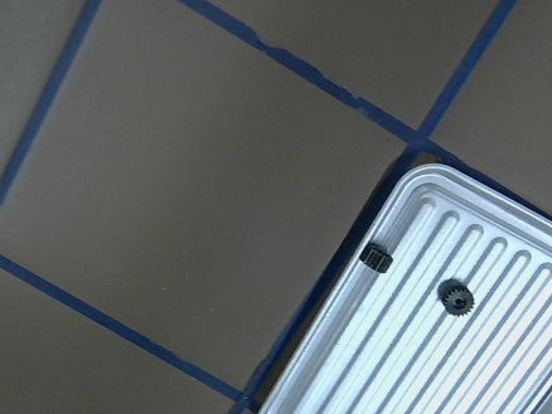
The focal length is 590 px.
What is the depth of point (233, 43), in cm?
39.8
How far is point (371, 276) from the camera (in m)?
0.430
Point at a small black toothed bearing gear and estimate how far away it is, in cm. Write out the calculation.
Pixel: (455, 296)
Edge pixels: (447, 281), (465, 314)
Apparent size = sqrt((465 - 447)**2 + (314 - 281)**2) = 38 px
Physical size ~ 2.7 cm
Distance = focal length * physical size / apparent size = 590 * 2.7 / 38 = 41.9 cm
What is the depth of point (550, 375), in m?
0.443
